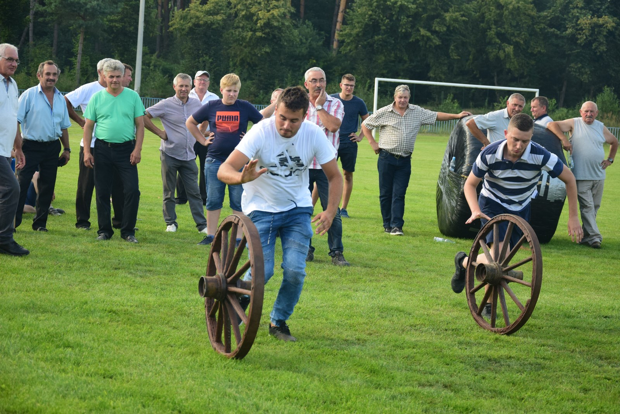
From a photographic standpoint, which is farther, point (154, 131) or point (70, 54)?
point (70, 54)

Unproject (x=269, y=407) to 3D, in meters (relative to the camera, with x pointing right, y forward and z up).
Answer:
(-0.21, 3.67, -1.06)

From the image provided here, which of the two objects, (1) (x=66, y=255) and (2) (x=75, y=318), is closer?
(2) (x=75, y=318)

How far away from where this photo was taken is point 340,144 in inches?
408

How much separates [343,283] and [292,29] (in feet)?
163

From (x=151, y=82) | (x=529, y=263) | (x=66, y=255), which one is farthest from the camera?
(x=151, y=82)

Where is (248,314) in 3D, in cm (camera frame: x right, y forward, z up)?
(-36, 405, -63)

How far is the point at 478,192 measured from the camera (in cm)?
930

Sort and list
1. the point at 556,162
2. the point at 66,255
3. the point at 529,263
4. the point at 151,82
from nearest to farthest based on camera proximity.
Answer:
the point at 556,162 → the point at 66,255 → the point at 529,263 → the point at 151,82

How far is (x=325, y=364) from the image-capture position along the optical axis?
4.44 meters

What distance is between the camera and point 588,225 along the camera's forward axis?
10.0 meters

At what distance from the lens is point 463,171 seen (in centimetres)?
952

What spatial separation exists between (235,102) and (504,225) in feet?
11.4

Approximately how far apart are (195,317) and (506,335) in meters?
2.39

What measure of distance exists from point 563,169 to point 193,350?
3.37m

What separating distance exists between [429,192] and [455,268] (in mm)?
8896

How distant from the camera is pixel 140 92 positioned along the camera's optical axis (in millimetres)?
44375

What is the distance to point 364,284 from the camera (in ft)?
22.3

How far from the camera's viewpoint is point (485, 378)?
4.37 m

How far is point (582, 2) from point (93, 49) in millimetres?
39246

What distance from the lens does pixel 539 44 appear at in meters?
55.5

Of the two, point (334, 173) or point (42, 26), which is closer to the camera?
point (334, 173)

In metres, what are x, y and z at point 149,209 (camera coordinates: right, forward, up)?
(-2.48, 10.71, -0.04)
